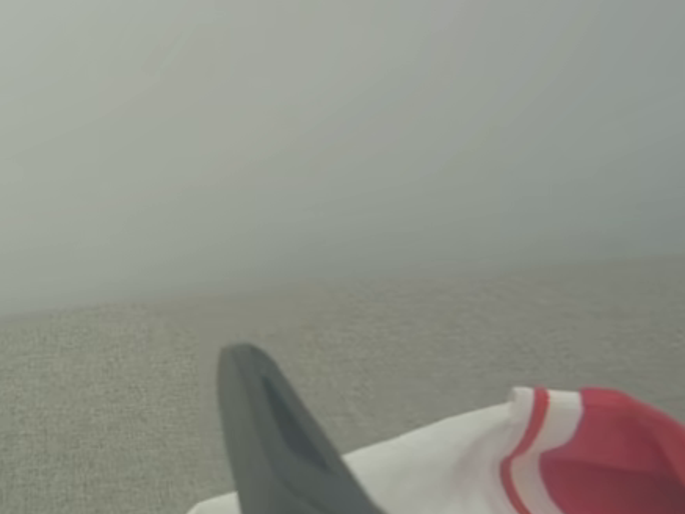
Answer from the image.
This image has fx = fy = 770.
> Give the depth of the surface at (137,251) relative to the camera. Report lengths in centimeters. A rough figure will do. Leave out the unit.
58
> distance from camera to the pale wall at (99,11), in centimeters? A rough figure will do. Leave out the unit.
49
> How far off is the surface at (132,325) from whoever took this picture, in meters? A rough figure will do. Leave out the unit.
0.37
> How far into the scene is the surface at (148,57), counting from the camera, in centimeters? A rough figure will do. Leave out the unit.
52
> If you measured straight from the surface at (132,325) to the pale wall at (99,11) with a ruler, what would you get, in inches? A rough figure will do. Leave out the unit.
9
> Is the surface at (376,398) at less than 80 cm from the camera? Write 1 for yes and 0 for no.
1
